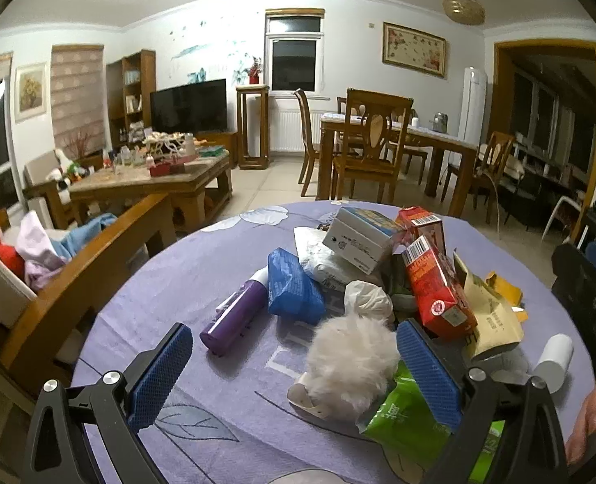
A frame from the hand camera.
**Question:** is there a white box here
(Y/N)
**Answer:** Y

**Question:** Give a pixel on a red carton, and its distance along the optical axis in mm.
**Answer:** column 436, row 291, 176 mm

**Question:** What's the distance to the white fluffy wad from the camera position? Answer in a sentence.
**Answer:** The distance between the lens and the white fluffy wad is 131 mm.

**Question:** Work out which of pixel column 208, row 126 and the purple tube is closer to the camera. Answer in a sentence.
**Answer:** Measured from the camera, the closer of pixel column 208, row 126 and the purple tube is the purple tube.

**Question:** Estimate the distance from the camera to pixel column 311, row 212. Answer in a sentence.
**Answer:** From where the picture was taken, pixel column 311, row 212 is about 425 mm away.

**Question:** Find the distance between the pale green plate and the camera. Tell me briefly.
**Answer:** I can't see the pale green plate here.

